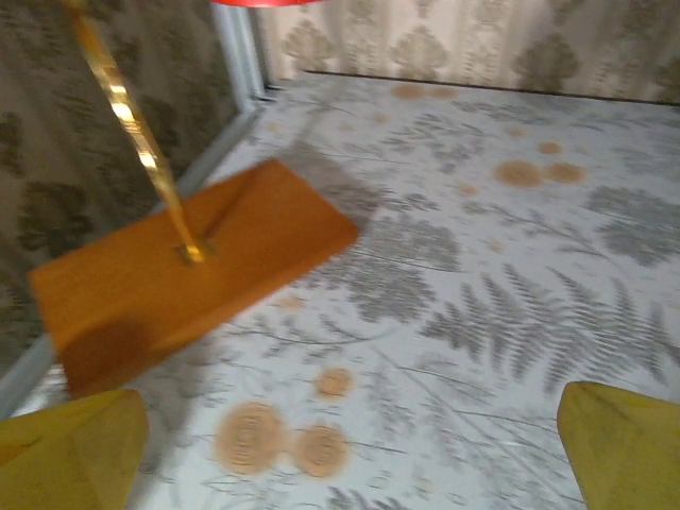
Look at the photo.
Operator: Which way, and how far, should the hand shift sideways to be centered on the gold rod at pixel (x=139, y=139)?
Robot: Left 4.8 inches
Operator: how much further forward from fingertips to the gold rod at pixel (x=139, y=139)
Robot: 7.0 inches
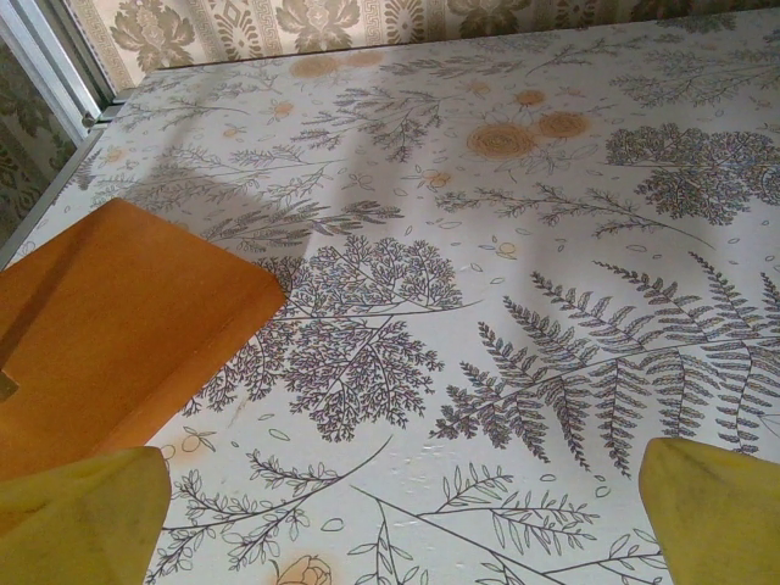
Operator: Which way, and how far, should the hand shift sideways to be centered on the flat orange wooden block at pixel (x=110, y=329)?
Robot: Left 4.7 inches
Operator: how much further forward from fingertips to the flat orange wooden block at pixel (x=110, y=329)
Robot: 3.9 inches
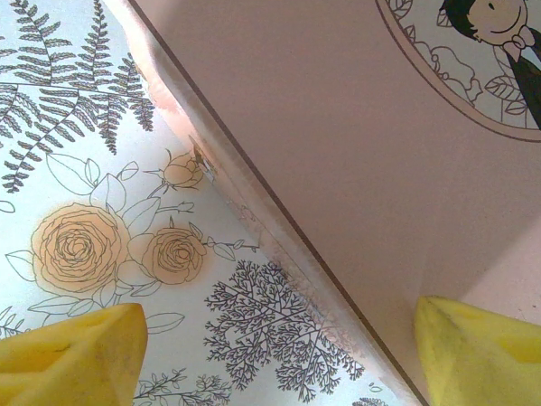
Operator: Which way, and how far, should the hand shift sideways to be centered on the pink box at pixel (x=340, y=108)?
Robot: Right 0.7 inches
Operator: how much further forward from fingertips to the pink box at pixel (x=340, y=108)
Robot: 1.0 inches
